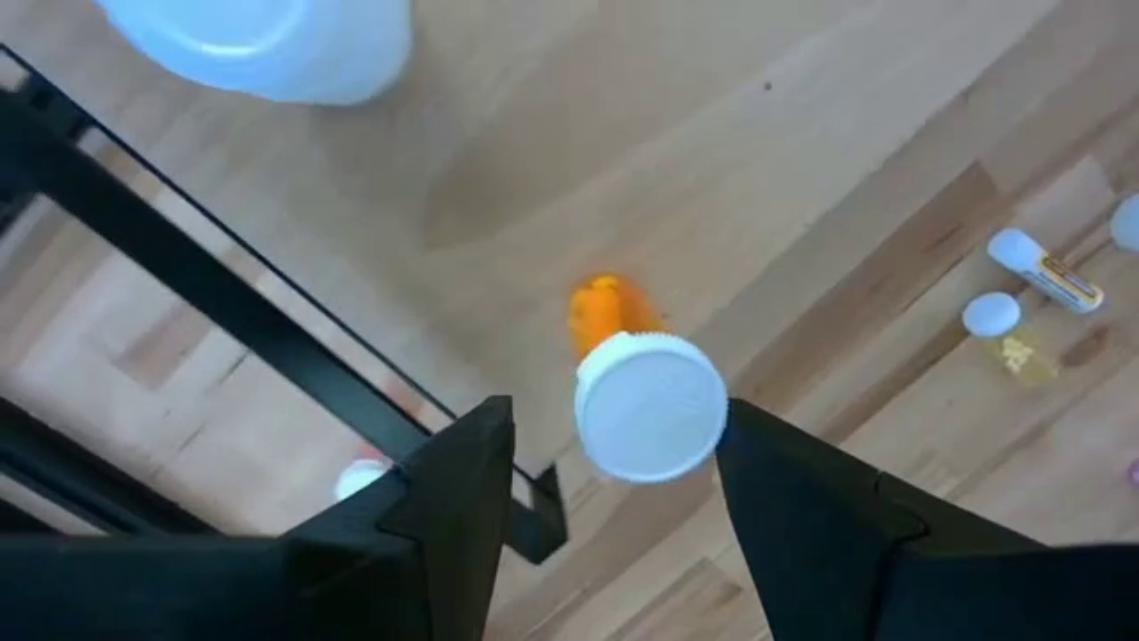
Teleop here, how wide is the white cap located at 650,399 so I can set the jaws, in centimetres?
3 centimetres

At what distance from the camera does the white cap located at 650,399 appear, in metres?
0.10 metres

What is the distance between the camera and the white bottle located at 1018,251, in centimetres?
31 centimetres

